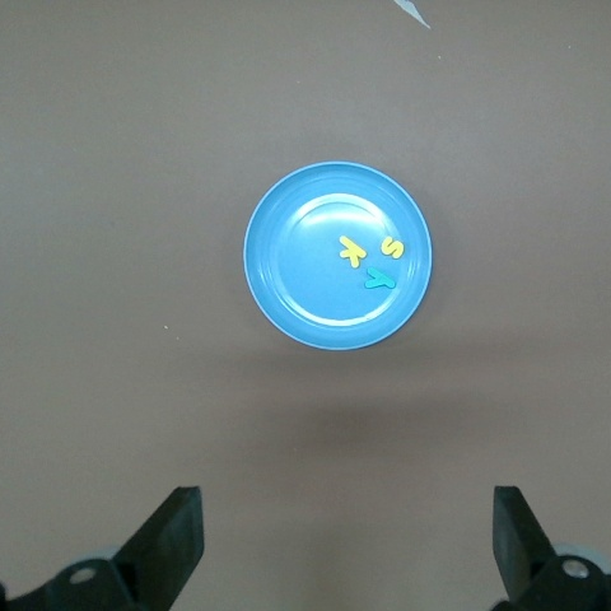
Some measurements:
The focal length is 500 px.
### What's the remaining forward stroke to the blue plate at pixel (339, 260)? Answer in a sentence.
The approach depth from the fingertips to the blue plate at pixel (339, 260) is about 38.0 centimetres.

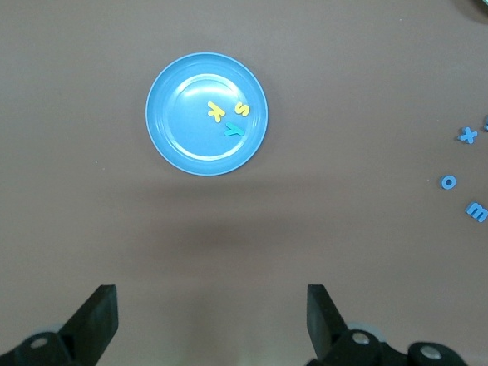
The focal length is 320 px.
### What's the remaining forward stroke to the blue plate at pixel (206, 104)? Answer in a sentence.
The approach depth from the fingertips to the blue plate at pixel (206, 104) is about 38.3 centimetres.

